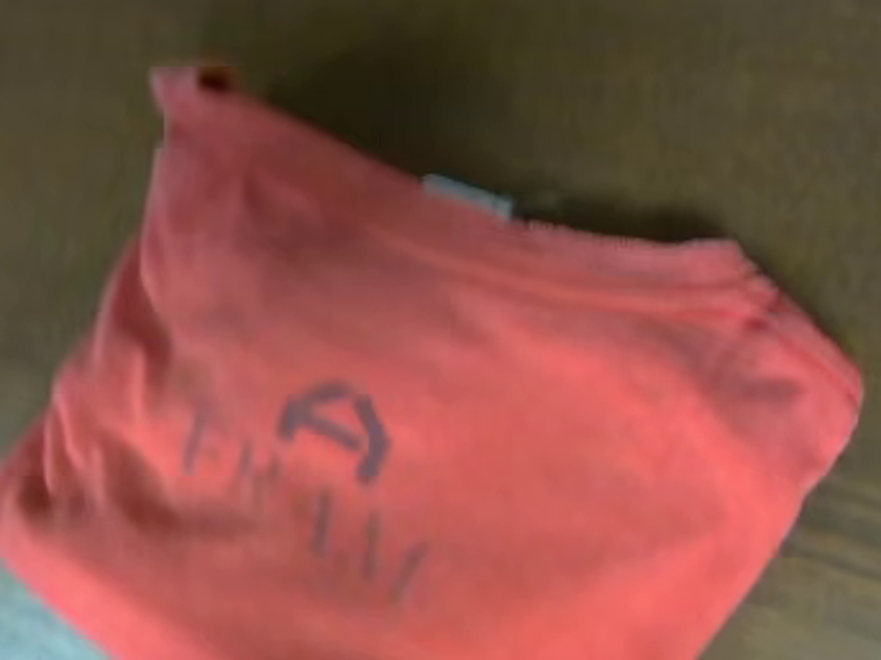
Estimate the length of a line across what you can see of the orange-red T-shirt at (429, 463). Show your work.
Physical size: about 24.4 cm
Opposite edges: (131, 243), (693, 659)
Size in the image = sqrt((693 - 131)^2 + (659 - 243)^2) = 699 px
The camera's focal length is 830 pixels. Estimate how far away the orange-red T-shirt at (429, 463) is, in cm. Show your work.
Depth = focal length * physical size / size in the image = 830 * 24.4 / 699 = 29.0 cm
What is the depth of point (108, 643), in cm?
29.9
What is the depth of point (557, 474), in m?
0.252
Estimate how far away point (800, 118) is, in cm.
25.4
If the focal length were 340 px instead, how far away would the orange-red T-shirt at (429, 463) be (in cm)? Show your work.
Depth = focal length * physical size / size in the image = 340 * 24.4 / 699 = 11.9 cm
